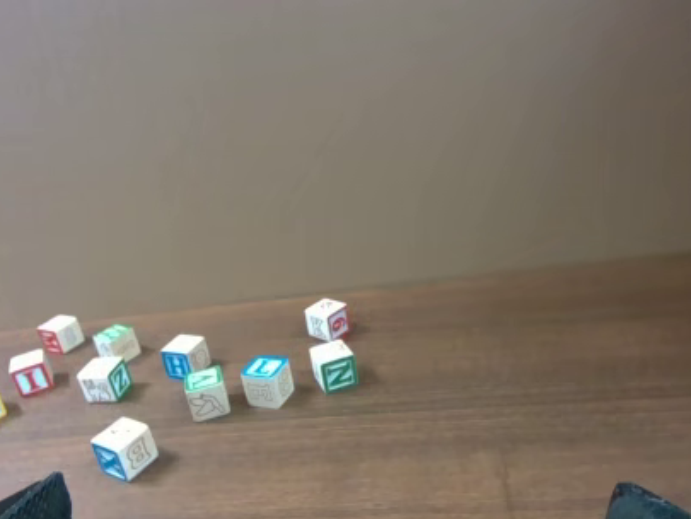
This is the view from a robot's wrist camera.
If the pale wooden letter cube near <203, 383> and the green-lettered cube near <333, 357> swapped places, which way would the pale wooden letter cube near <203, 383> have to move across the image, right or left?
right
If the aim is to nudge the green-lettered cube near <333, 357> so it ends up further from the pale wooden letter cube near <203, 383>, should the gripper contact the green-lettered cube near <333, 357> on its right or left side from the camera's perspective?
left
